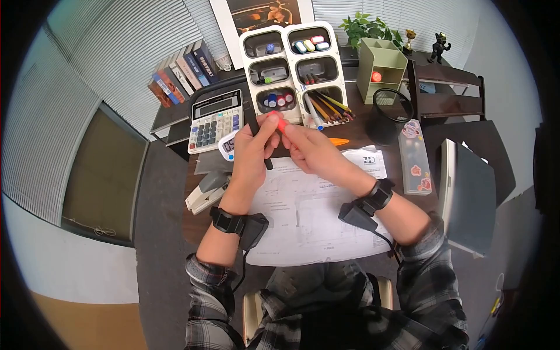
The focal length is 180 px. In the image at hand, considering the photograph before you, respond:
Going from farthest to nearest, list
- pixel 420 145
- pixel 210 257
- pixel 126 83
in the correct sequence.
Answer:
pixel 126 83
pixel 420 145
pixel 210 257

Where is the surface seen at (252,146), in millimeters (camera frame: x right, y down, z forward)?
(-34, -34, 267)

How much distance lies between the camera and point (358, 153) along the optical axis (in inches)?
13.01

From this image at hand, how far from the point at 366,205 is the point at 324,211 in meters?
0.079

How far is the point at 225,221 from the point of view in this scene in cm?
27.5

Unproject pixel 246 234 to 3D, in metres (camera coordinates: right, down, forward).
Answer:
(-0.046, 0.108, 0.281)

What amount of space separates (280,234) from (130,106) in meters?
1.489

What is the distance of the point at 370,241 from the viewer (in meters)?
0.271

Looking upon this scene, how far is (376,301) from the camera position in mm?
363

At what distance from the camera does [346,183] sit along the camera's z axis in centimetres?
24.2

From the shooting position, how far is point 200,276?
0.255m

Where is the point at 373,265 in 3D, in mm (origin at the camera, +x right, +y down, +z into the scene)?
(542, 529, 767)

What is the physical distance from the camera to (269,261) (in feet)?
0.975

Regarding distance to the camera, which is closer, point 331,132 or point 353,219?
point 353,219

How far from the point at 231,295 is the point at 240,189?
0.224 metres

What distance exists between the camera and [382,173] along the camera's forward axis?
0.306 meters

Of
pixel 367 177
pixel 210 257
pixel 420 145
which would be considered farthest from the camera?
pixel 420 145

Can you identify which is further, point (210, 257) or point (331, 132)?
point (331, 132)

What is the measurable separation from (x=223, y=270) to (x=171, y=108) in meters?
0.998

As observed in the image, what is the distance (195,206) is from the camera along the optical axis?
35.2 centimetres

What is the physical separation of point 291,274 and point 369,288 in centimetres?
24.6

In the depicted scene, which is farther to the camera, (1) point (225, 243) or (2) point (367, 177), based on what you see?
(1) point (225, 243)

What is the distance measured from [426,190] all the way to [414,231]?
4.18 inches
